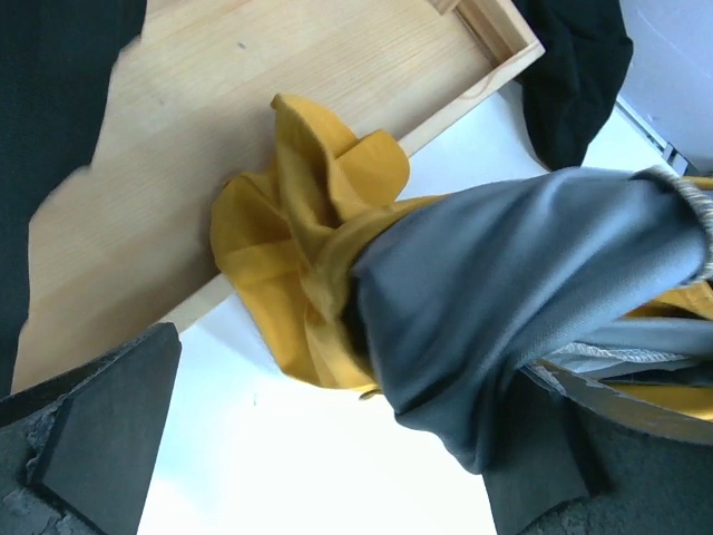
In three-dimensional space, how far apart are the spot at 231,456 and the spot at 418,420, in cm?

Best guess: 27.8cm.

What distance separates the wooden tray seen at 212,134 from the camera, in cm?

Maybe 38.7cm.

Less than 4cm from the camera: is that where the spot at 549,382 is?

No.

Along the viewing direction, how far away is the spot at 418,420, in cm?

I'd estimate 12.5cm.

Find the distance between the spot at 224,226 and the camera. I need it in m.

Close to 0.349m.

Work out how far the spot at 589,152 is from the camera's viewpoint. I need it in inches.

That's 21.8in.

